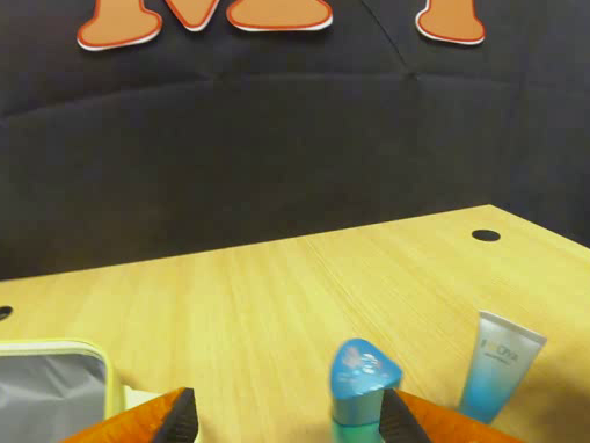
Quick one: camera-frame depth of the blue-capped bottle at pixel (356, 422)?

around 6.4 inches

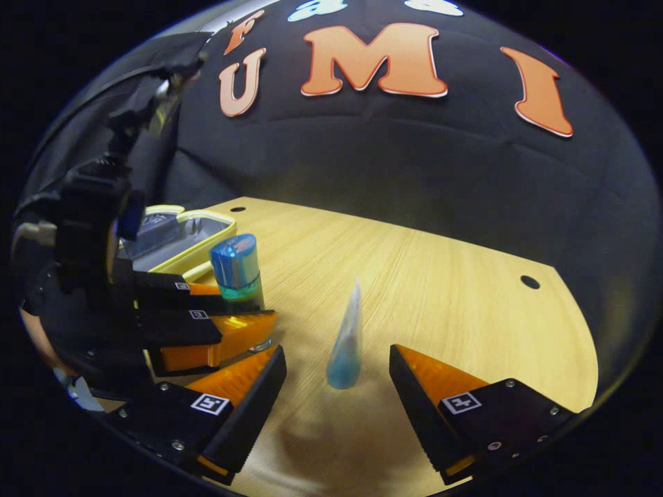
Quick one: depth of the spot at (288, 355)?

around 8.4 inches

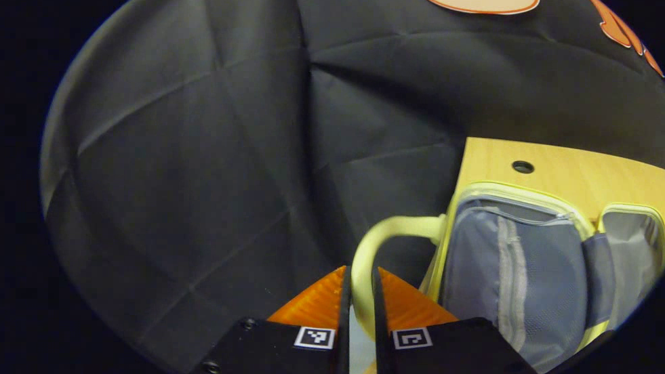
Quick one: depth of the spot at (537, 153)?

around 14.6 inches

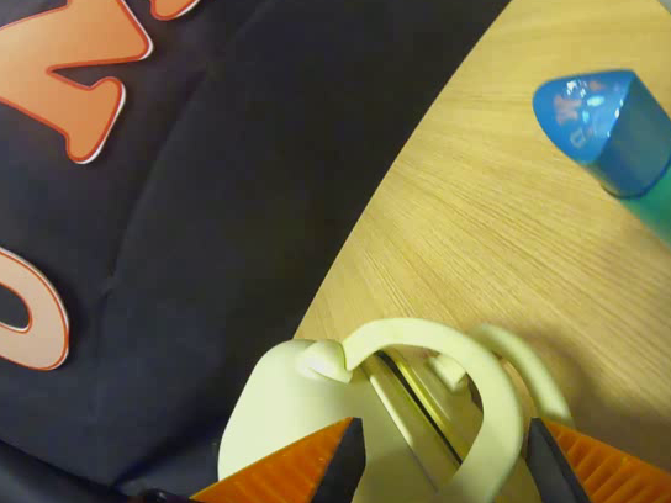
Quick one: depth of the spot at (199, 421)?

around 32.9 inches

